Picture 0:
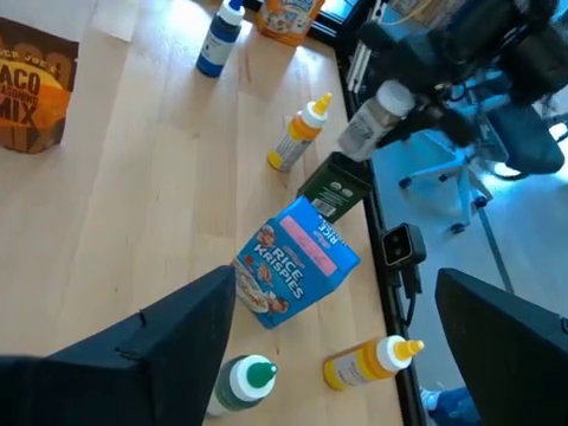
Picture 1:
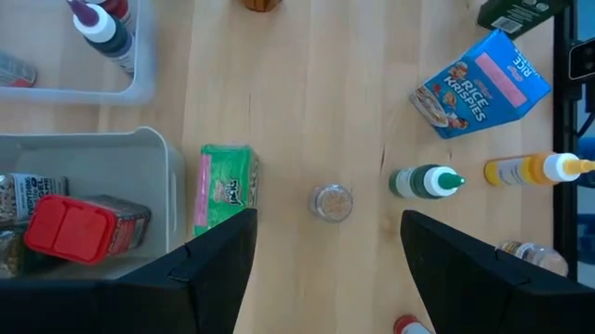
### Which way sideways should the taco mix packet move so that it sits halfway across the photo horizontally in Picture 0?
Right.

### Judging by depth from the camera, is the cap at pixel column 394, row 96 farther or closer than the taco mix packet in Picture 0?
Farther.

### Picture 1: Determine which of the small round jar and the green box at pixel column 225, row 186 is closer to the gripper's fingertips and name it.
The green box.

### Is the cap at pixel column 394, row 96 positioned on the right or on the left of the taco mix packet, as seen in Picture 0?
Right.

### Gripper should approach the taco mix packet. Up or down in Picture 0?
Up.

